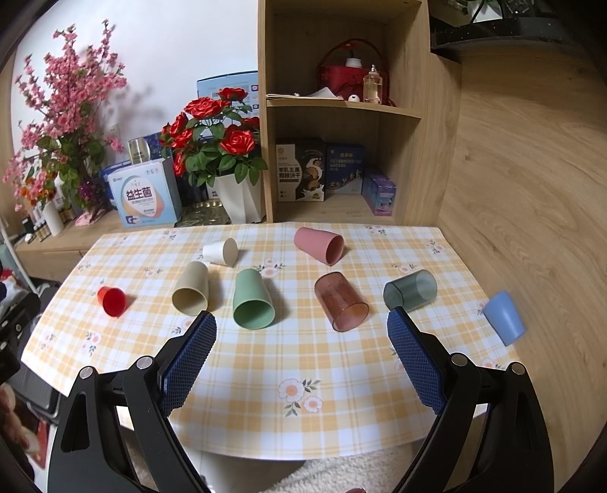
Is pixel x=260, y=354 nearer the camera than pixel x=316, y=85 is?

yes

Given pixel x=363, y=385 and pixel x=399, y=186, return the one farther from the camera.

pixel x=399, y=186

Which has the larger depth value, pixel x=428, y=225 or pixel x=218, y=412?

pixel x=428, y=225

